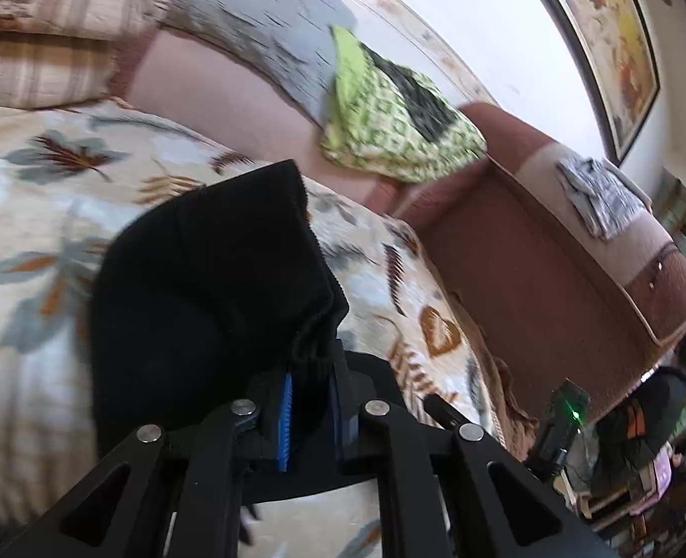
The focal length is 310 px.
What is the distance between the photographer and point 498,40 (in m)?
0.800

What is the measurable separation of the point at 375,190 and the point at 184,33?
60.4 centimetres

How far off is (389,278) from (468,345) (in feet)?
0.722

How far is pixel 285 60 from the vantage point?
0.512 m

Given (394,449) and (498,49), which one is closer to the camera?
(394,449)

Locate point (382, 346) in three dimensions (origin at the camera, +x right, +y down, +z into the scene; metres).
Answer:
(0.048, 0.082, 0.366)

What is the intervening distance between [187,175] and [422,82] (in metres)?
0.707

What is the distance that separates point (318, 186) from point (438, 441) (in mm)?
662

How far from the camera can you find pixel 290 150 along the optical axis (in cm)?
63.5

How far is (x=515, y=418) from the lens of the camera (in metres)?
0.468

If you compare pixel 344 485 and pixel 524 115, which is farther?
pixel 524 115

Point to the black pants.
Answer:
(215, 300)

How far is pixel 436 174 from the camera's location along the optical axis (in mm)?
793

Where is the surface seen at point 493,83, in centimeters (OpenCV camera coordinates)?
(61.7, -74.8, 92.7)

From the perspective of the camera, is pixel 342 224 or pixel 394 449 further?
pixel 342 224

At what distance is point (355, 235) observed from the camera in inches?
23.13

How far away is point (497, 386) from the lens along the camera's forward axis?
506mm

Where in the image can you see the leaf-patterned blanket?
[0,220]

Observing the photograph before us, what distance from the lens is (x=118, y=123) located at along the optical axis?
1.113ft
